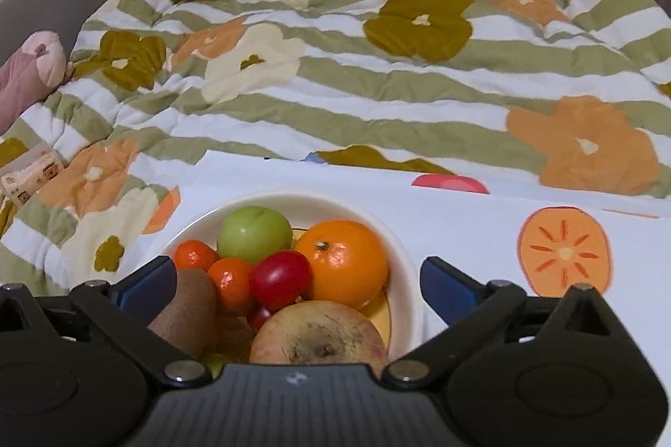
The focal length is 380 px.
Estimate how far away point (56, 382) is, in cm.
4.6
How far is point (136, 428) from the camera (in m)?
0.041
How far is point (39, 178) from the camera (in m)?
0.705
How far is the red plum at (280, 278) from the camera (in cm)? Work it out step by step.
Physical size ~ 3.7 cm
Endpoints: (252, 295), (309, 263)
Apparent size = sqrt((309 - 252)**2 + (295 - 263)**2) = 65 px
Distance = focal length * physical size / apparent size = 380 * 3.7 / 65 = 21.6 cm
